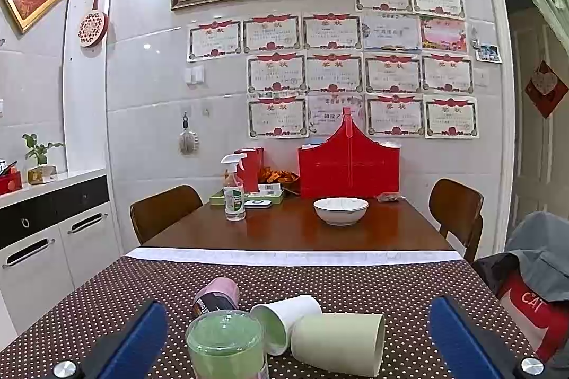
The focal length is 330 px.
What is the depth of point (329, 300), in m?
0.557
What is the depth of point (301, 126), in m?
1.495
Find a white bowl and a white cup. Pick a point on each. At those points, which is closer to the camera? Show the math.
White bowl: at (336, 211), depth ≈ 95.1 cm
White cup: at (277, 316), depth ≈ 41.1 cm
Depths: 41.1 < 95.1
Closer: white cup
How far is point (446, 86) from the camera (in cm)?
137.5
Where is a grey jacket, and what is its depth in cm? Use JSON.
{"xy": [562, 261], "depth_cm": 58.3}
